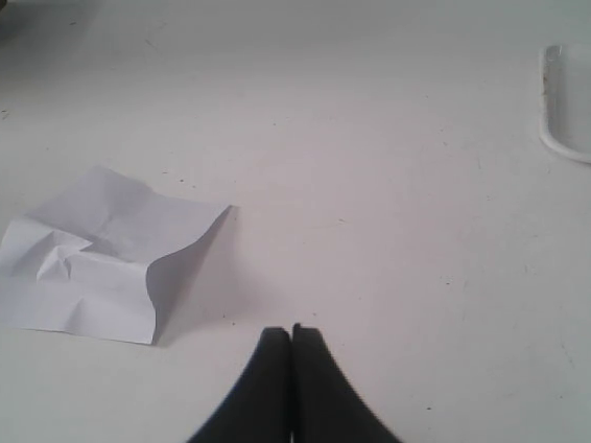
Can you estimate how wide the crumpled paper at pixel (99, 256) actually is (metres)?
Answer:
0.106 m
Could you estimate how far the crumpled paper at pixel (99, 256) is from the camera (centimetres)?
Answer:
28.2 cm
